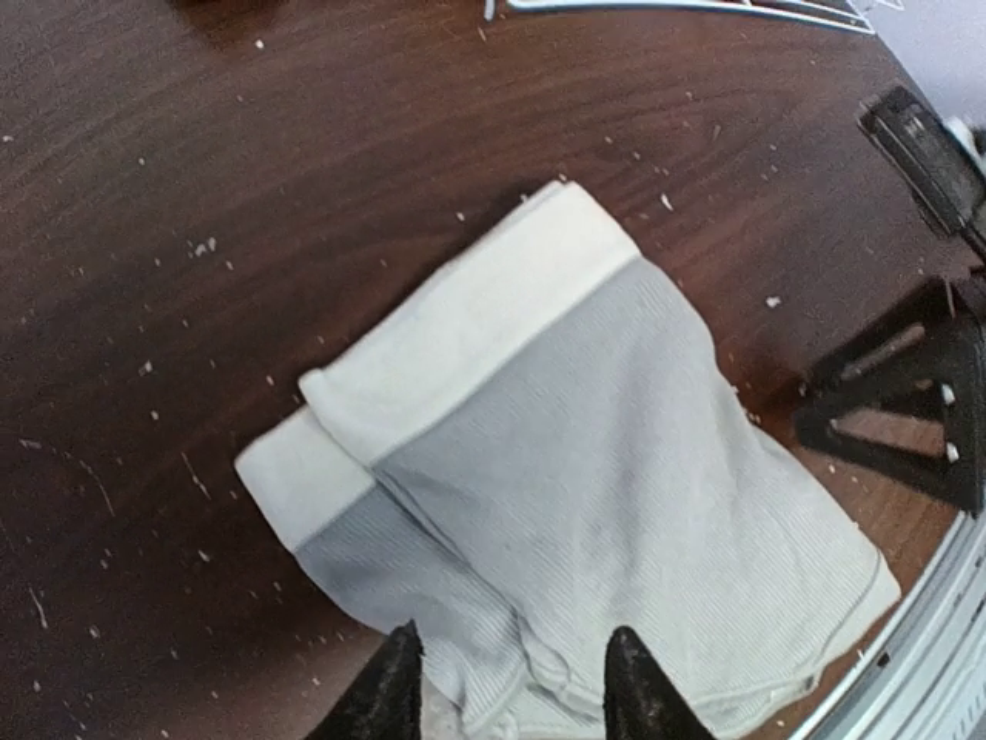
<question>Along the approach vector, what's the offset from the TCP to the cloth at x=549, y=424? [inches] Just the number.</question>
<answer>3.4</answer>
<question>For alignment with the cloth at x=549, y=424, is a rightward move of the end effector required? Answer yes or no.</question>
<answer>Yes</answer>
